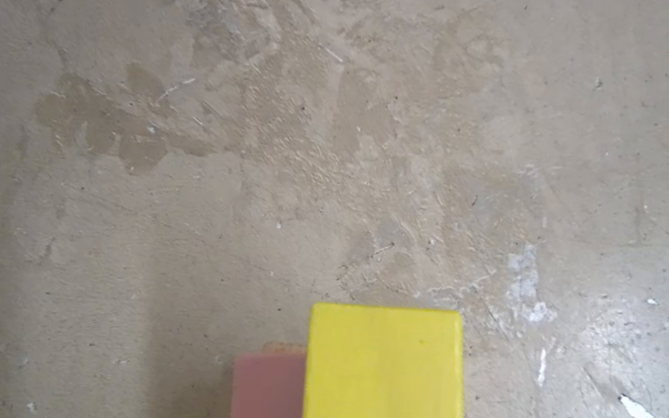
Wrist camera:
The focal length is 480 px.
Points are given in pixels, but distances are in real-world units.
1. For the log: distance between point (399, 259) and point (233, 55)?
11 centimeters or so.
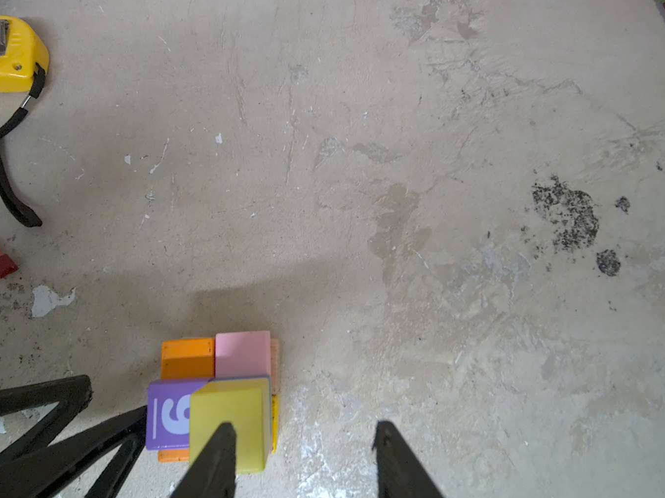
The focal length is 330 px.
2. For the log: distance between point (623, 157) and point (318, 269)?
26 centimeters or so.
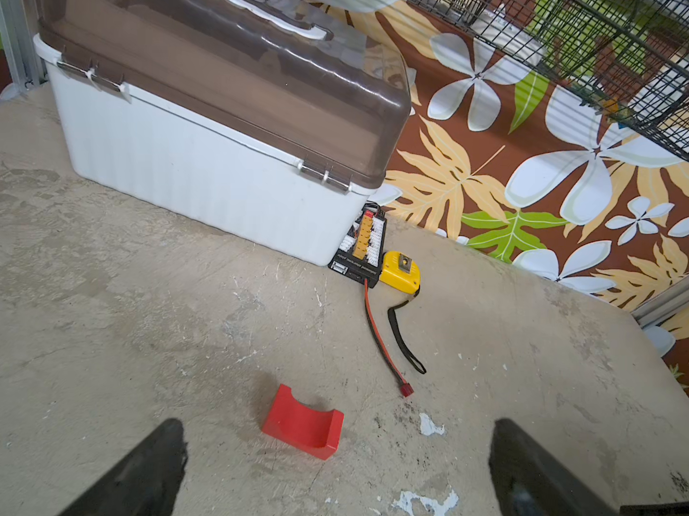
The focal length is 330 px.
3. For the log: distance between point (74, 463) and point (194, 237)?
22 centimeters or so.
